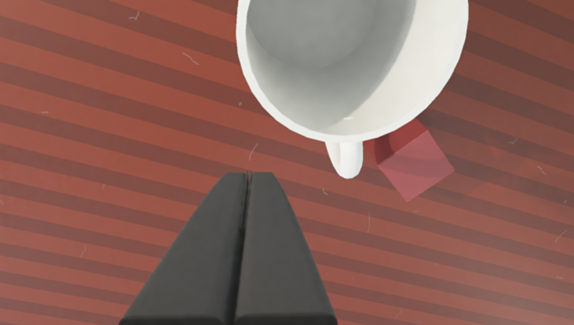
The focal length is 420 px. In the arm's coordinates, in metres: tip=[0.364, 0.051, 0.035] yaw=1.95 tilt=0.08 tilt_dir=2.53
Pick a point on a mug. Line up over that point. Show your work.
Mug: pixel (348, 65)
Where the gripper would land: (247, 83)
Error right in the picture ≈ 0.058 m
Error up in the picture ≈ 0.015 m
Picture right, in the arm's axes = (cos(yaw), sin(yaw)) = (cos(1.95), sin(1.95)) = (-0.370, 0.929)
Picture up, in the arm's axes = (-sin(yaw), cos(yaw)) = (-0.929, -0.370)
Move = error right × picture right + error up × picture up = 0.058 × (-0.370, 0.929) + 0.015 × (-0.929, -0.370) = (-0.035, 0.048) m
Target = tip + move = (0.364, 0.051) + (-0.035, 0.048) = (0.329, 0.099) m
Distance to move = √((-0.035)² + 0.048²) = 0.059 m
Lined up before moving (within 0.02 m)? 0.059 ≥ 0.02, so no
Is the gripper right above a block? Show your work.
Block: pixel (409, 158)
Where the gripper would land: (247, 83)
Error right in the picture ≈ 0.093 m
Error up in the picture ≈ -0.038 m
Picture right, in the arm's axes = (cos(yaw), sin(yaw)) = (cos(1.95), sin(1.95)) = (-0.370, 0.929)
Picture up, in the arm's axes = (-sin(yaw), cos(yaw)) = (-0.929, -0.370)
Move = error right × picture right + error up × picture up = 0.093 × (-0.370, 0.929) + (-0.038) × (-0.929, -0.370) = (0.001, 0.100) m
Target = tip + move = (0.364, 0.051) + (0.001, 0.100) = (0.365, 0.151) m
Distance to move = √(0.001² + 0.100²) = 0.100 m
Lined up (within 0.02 m)? 0.100 ≥ 0.02, so no
